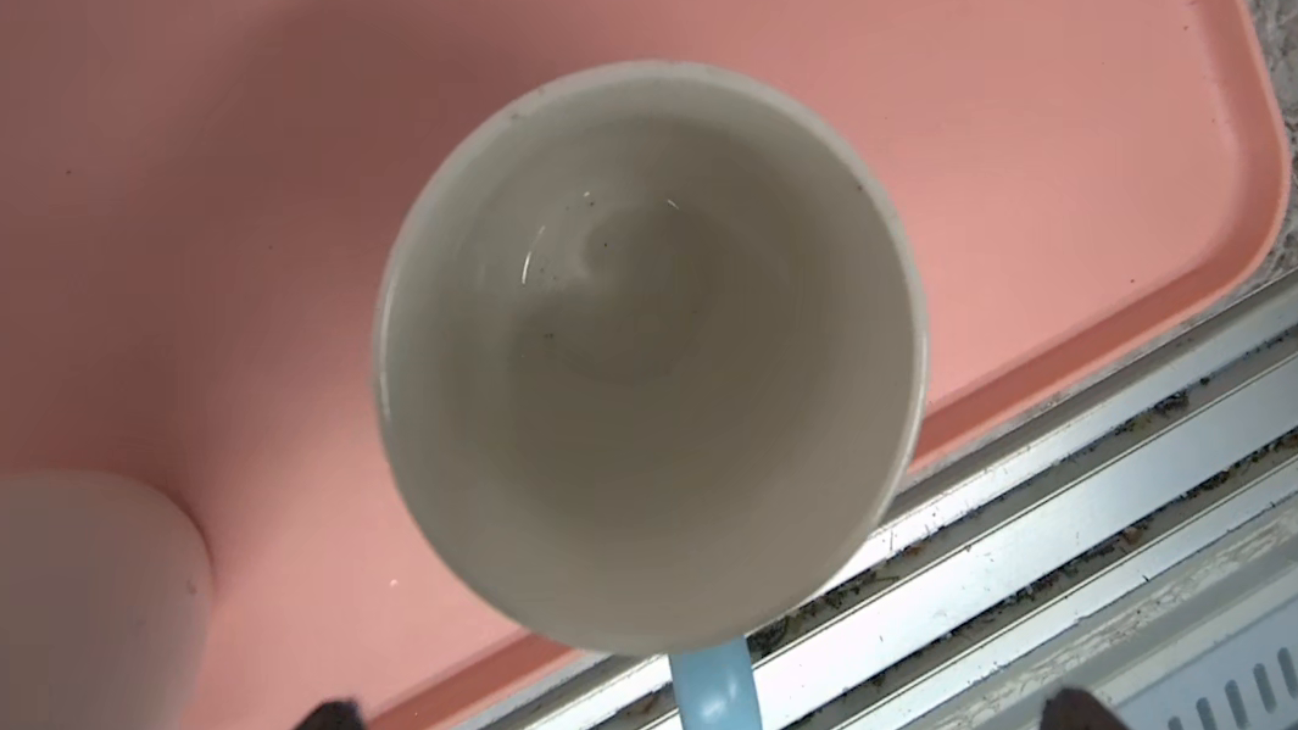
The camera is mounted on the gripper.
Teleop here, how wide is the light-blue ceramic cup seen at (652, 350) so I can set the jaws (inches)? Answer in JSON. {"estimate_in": 3.2}
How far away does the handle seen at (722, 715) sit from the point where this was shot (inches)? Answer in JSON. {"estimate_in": 5.5}
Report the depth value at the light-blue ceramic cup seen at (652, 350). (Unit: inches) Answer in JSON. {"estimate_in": 8.8}
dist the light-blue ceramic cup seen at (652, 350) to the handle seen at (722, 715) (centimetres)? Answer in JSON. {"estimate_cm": 10.1}
